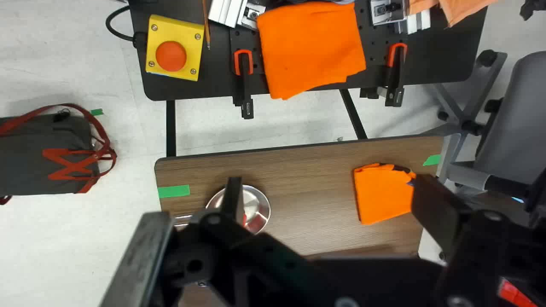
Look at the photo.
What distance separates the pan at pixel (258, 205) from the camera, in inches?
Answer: Depth: 26.8 in.
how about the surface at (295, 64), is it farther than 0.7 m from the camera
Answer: nope
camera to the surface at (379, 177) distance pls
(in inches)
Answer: The camera is 27.6 in from the surface at (379, 177).
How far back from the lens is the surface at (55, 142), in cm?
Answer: Somewhere near 107.3 cm.
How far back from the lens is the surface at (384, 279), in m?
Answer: Around 0.088 m.
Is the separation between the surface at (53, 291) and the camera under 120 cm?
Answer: nope
